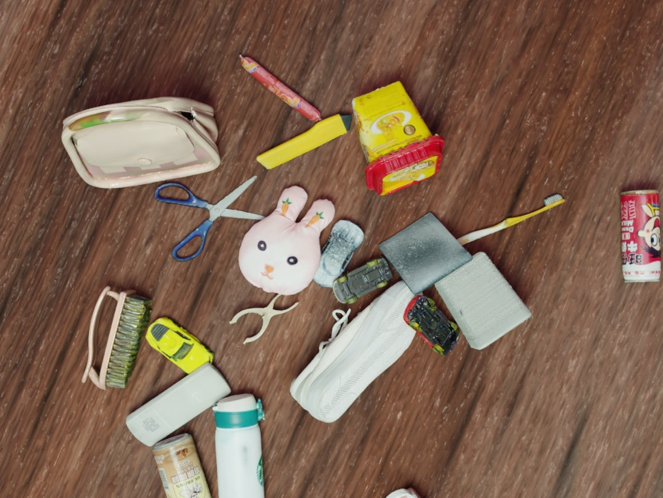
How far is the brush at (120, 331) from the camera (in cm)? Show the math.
Edges: (130, 290), (98, 388)
Real span across the line of sight ~ 14.7 cm
Span in pixels = sqrt((130 - 98)**2 + (388 - 290)**2) = 103 px
Focal length ~ 700 px
Distance = focal length * real span / span in pixels = 700 * 14.7 / 103 = 99.9 cm
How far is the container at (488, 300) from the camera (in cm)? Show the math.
Edges: (457, 268), (504, 335)
Real span across the line of sight ~ 11.7 cm
Span in pixels = sqrt((504 - 457)**2 + (335 - 268)**2) = 82 px
Distance = focal length * real span / span in pixels = 700 * 11.7 / 82 = 99.9 cm
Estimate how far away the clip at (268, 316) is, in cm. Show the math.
Edges: (243, 343), (298, 302)
Real span across the line of sight ~ 10.0 cm
Span in pixels = sqrt((298 - 243)**2 + (343 - 302)**2) = 69 px
Distance = focal length * real span / span in pixels = 700 * 10.0 / 69 = 101.4 cm
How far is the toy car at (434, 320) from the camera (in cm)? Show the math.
Edges: (409, 301), (454, 346)
Real span across the line of sight ~ 9.1 cm
Span in pixels = sqrt((454 - 409)**2 + (346 - 301)**2) = 64 px
Distance = focal length * real span / span in pixels = 700 * 9.1 / 64 = 99.5 cm
